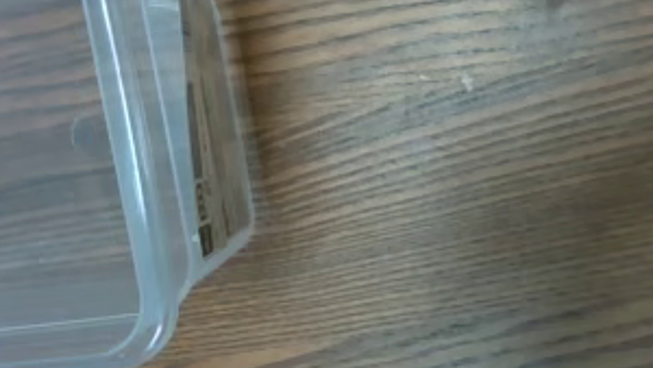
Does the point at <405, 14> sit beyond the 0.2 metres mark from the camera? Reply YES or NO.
YES
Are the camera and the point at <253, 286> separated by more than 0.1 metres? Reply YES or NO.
YES
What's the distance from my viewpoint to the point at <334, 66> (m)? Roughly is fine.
about 0.28 metres
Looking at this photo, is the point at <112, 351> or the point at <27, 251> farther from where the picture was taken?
the point at <27, 251>
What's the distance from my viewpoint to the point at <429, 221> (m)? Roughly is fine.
about 0.28 metres
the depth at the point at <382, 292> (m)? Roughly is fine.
about 0.29 metres
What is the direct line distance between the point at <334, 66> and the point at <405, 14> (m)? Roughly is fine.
about 0.03 metres
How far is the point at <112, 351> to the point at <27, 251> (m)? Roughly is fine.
about 0.15 metres
